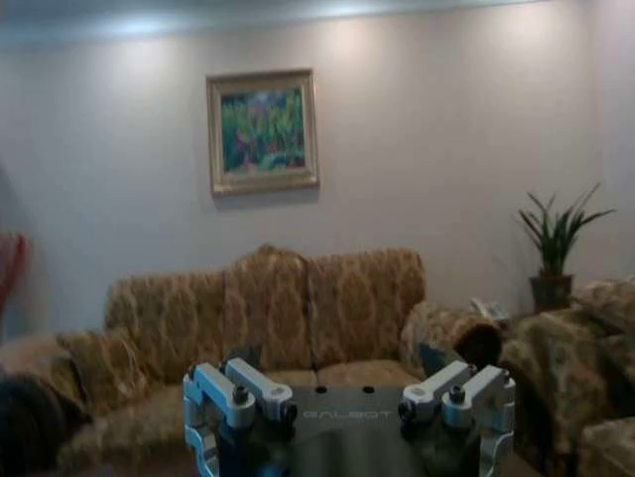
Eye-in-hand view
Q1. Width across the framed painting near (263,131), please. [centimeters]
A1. 77.4 cm

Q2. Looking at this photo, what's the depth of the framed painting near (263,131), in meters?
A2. 2.352 m

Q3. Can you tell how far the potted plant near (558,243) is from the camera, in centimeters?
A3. 211.2 cm

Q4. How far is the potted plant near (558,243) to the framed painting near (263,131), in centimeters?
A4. 208.6 cm

